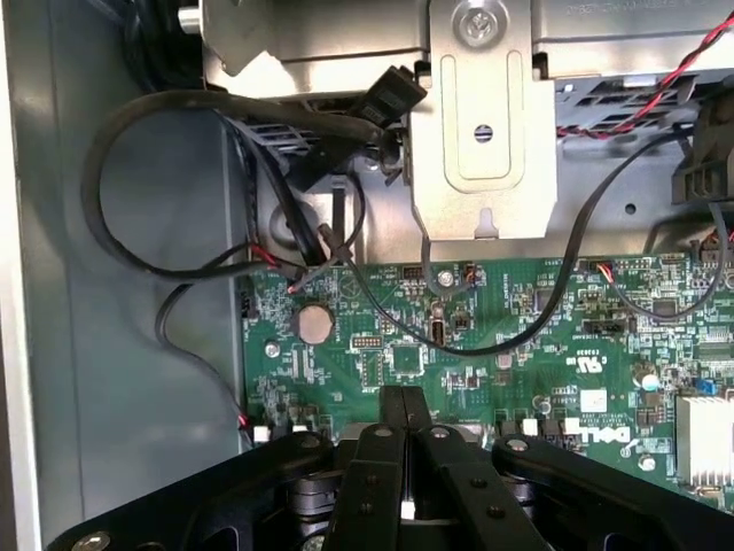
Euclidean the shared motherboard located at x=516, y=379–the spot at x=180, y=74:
8.1 in
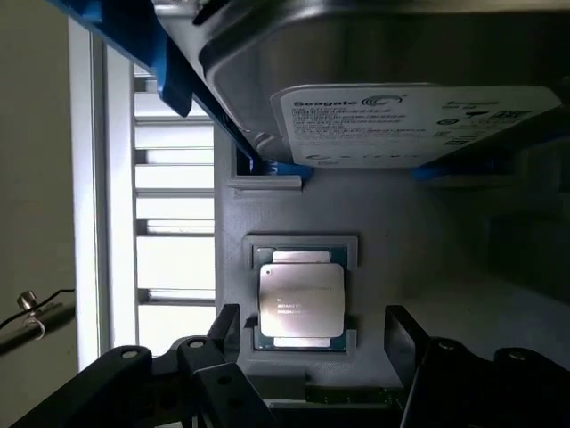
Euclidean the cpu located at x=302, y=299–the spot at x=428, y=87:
5.1 in
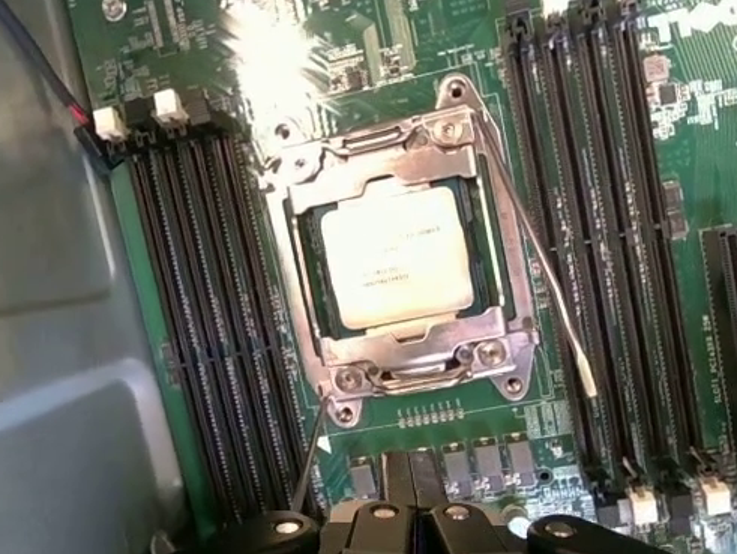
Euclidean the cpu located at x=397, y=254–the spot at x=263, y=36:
3.2 in
